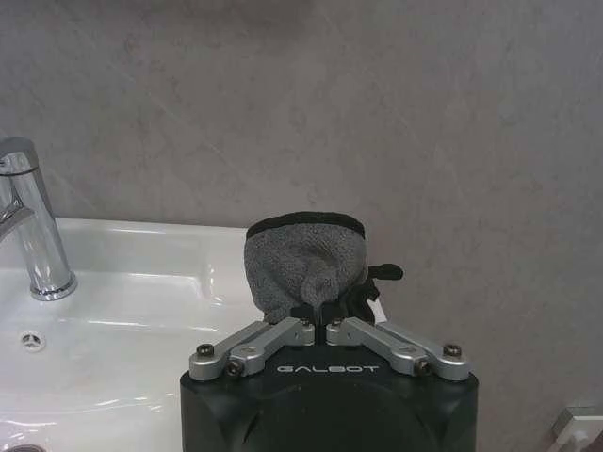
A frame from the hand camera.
The depth of the surface at (469, 224) exceeds that of the surface at (23, 287) by 10.0 centimetres.
The scene depth at the surface at (102, 24) is 38.7 centimetres.
From the lens, the surface at (407, 41) is about 42.5 centimetres away.
The surface at (290, 201) is at a depth of 50.8 centimetres.
Seen from the camera, the surface at (524, 347) lies at a depth of 69.6 centimetres.
In this image, the depth of the surface at (479, 285) is roughly 61.2 centimetres.
